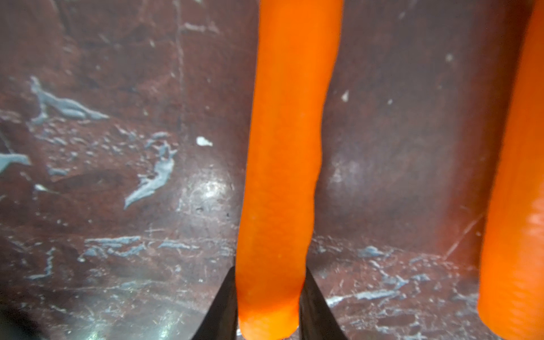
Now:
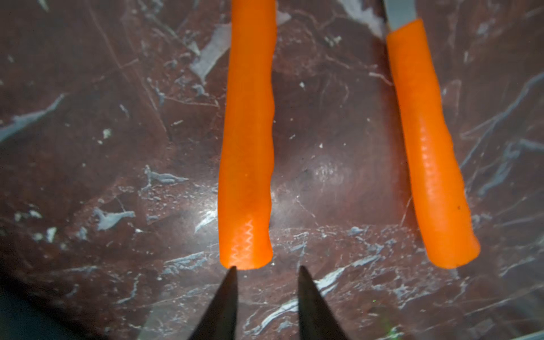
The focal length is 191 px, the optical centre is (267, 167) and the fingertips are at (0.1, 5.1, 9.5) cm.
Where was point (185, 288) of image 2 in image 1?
[118, 278]
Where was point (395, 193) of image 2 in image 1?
[453, 208]
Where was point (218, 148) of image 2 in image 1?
[155, 66]
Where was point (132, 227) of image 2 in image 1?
[29, 181]
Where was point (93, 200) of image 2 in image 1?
out of view
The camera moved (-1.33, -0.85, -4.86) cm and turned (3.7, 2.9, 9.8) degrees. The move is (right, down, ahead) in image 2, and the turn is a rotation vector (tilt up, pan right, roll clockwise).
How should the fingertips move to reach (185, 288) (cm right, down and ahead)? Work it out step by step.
In image 1: (118, 278)
Lens distortion: small
Without the rotation = (118, 278) rotated by (-3.7, -2.9, -9.8) degrees = (119, 327)
Disparity in x = 119 − 185 = -66 px
Pixels from centre = 119 − 267 = -148 px
Depth = (focal length × move right − pixels from centre × move ahead) / disparity = (191 × (-1.33) − (-148) × (-4.86)) / (-66) = (-254.03 − 719.28) / (-66) = -973.31 / (-66) = 14.7 cm
Right of the camera ≈ -6.4 cm
Down from the camera ≈ 8.7 cm
From the fingertips = (right, down, depth) − fingertips = (-6.4, 8.7, 14.7) − (0.1, 5.1, 9.5) = (-6.5, 3.6, 5.2) cm
Would the fingertips close on that exact spot? no
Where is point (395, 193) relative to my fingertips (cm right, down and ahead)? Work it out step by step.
In image 1: (453, 208)
Lens distortion: small
Without the rotation = (453, 208) rotated by (-3.7, -2.9, -9.8) degrees = (442, 188)
Disparity in x = 442 − 395 = 47 px
Pixels from centre = 442 − 267 = 175 px
Depth = (focal length × move right − pixels from centre × move ahead) / disparity = (191 × (-1.33) − 175 × (-4.86)) / 47 = (-254.03 − (-850.5)) / 47 = 596.47 / 47 = 12.7 cm
Right of the camera = (x − centre x) × depth / focal length = (395 − 267) × 12.7 / 191 = 8.5 cm
Down from the camera = (y − centre y) × depth / focal length = (193 − 167) × 12.7 / 191 = 1.7 cm
From the fingertips = (right, down, depth) − fingertips = (8.5, 1.7, 12.7) − (0.1, 5.1, 9.5) = (8.4, -3.4, 3.2) cm
Would the fingertips close on that exact spot? no
